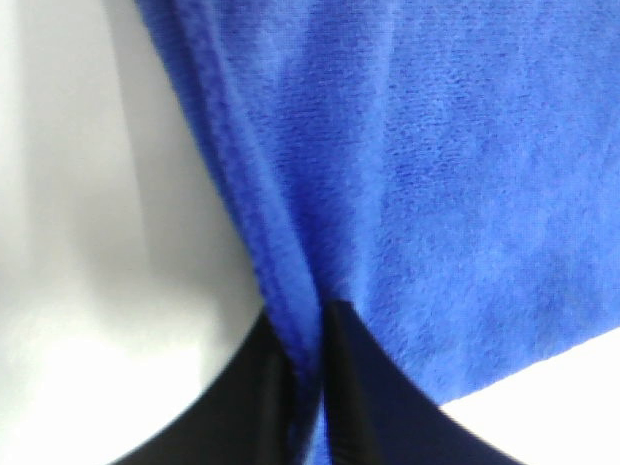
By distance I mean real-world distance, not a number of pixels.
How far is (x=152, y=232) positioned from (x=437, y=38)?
87 mm

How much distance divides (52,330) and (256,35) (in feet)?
0.263

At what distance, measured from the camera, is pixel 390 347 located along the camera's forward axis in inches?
5.76

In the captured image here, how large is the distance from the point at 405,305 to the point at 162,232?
72mm

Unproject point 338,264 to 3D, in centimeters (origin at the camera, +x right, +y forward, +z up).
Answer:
(0.7, 12.7, -0.8)

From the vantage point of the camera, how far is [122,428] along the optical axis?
129mm

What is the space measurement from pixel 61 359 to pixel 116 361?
1.2cm

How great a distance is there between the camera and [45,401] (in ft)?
0.388

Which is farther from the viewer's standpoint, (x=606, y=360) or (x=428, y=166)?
(x=606, y=360)

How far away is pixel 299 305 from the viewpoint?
0.375ft

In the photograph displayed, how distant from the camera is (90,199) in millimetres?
106

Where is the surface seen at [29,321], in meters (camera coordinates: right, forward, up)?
(-0.062, 0.111, -0.020)

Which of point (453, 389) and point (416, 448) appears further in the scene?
point (453, 389)

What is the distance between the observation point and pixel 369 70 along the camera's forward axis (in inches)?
4.66

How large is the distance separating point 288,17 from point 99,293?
7.6cm

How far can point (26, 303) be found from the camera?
10.9 cm

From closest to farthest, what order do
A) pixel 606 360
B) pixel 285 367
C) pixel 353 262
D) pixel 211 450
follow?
pixel 211 450 → pixel 285 367 → pixel 353 262 → pixel 606 360

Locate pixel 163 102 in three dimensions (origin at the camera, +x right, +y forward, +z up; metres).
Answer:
(-0.032, 0.106, 0.028)

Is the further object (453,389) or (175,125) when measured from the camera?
(453,389)

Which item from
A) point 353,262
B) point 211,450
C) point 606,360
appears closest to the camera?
point 211,450

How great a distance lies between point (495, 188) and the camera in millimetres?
151

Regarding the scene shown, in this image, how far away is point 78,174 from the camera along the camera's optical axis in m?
0.103
